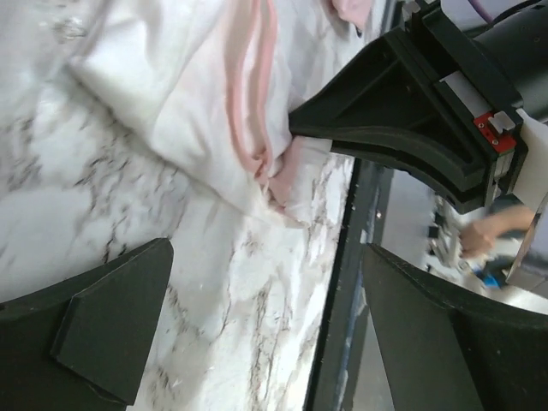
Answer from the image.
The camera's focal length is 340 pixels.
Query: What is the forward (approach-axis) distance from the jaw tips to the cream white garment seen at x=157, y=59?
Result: The cream white garment seen at x=157, y=59 lies ahead of the gripper tips, along the gripper axis, by 46 millimetres.
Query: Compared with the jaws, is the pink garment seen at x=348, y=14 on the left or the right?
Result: With the gripper as reference, the pink garment seen at x=348, y=14 sits to the right.
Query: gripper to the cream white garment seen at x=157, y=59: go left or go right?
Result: To bring the tool in line with the cream white garment seen at x=157, y=59, nudge it left.
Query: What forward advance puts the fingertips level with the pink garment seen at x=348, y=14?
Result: The approach depth from the fingertips to the pink garment seen at x=348, y=14 is about 222 millimetres.
